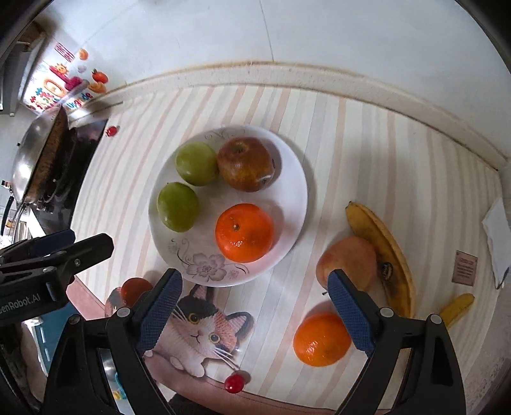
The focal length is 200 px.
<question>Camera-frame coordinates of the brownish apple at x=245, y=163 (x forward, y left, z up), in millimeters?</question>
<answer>(197, 8, 54)</answer>
